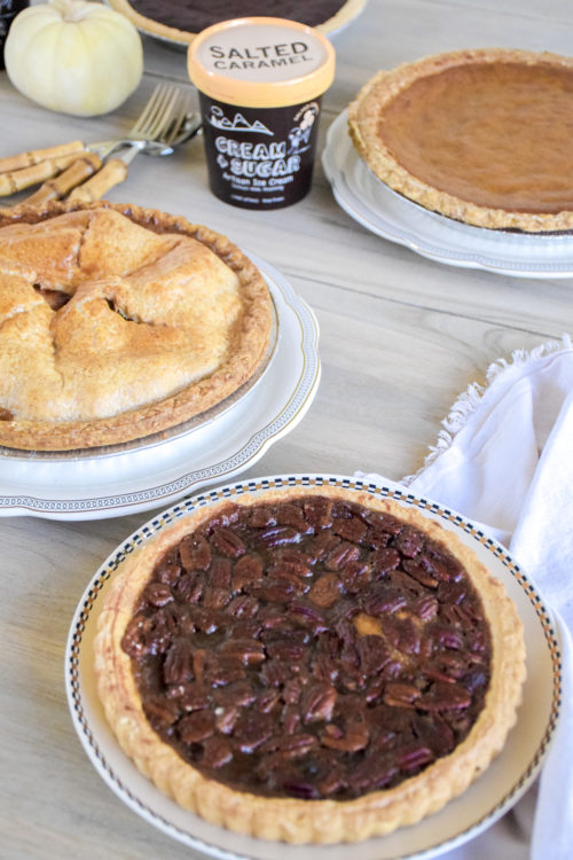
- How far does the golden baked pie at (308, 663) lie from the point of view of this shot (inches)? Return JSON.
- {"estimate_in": 26.3}
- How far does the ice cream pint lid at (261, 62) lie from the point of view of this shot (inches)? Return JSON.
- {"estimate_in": 37.7}
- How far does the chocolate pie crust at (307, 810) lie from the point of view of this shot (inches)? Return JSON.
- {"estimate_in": 24.0}
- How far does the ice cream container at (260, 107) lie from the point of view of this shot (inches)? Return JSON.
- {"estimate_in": 37.0}
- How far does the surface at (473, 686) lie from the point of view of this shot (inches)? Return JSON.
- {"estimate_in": 25.9}
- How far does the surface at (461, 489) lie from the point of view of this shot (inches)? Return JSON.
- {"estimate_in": 31.9}
